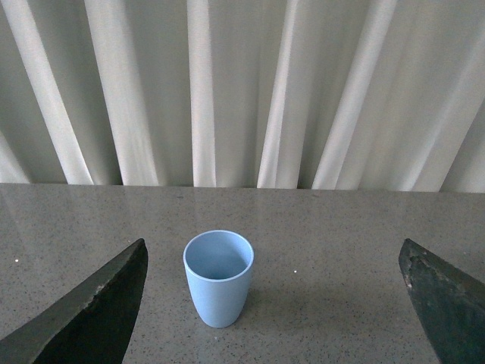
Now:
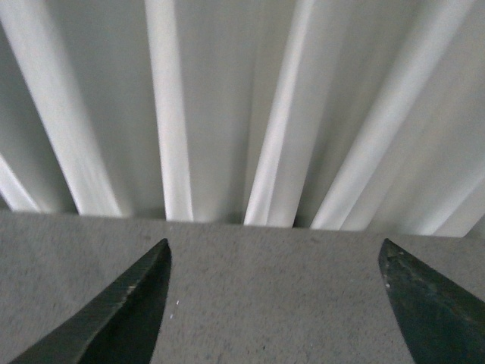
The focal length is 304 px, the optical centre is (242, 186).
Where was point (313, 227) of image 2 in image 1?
[313, 187]
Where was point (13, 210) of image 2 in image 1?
[70, 184]
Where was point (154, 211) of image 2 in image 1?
[183, 182]
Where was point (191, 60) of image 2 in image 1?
[219, 46]
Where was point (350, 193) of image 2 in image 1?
[339, 150]
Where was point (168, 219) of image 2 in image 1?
[195, 184]
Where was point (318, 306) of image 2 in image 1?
[321, 234]
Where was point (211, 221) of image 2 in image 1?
[230, 183]
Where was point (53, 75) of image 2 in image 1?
[122, 61]
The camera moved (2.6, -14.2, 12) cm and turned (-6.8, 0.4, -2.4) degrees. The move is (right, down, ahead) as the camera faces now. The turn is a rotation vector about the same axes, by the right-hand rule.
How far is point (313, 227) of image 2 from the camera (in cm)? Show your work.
Same point in image 1: (313, 187)
Lens distortion: small
With the camera's turn undone = (313, 187) rotated by (6.8, -0.4, 2.4) degrees = (312, 154)
Parallax in y = 154 - 227 = -73 px
Pixels from centre = 154 - 186 = -32 px
Depth = (focal length * move down - pixels from centre * move ahead) / parallax = (304 * (-14.2) - (-32) * 12) / (-73) = (-4316.8 - (-384)) / (-73) = -3932.8 / (-73) = 53.9 cm
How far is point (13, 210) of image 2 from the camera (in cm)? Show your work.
Same point in image 1: (70, 184)
Lens distortion: small
With the camera's turn undone = (70, 184) rotated by (6.8, -0.4, 2.4) degrees = (67, 140)
Parallax in y = 140 - 210 = -70 px
Pixels from centre = 140 - 186 = -46 px
Depth = (focal length * move down - pixels from centre * move ahead) / parallax = (304 * (-14.2) - (-46) * 12) / (-70) = (-4316.8 - (-552)) / (-70) = -3764.8 / (-70) = 53.8 cm
